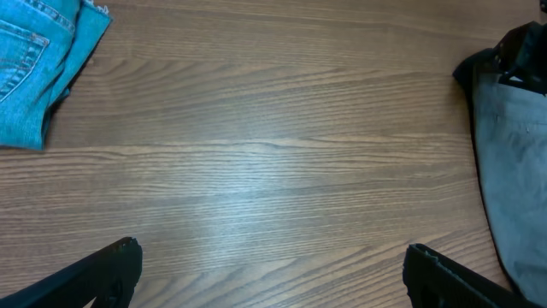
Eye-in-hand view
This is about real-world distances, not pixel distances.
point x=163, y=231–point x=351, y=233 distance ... 24.8 centimeters
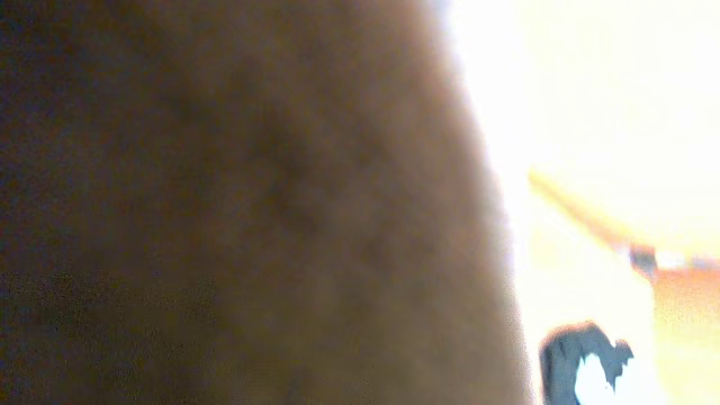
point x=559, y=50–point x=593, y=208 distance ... 41.0 centimeters
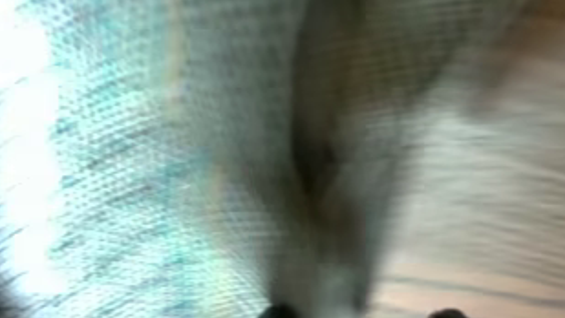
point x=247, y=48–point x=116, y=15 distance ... 2.7 centimeters
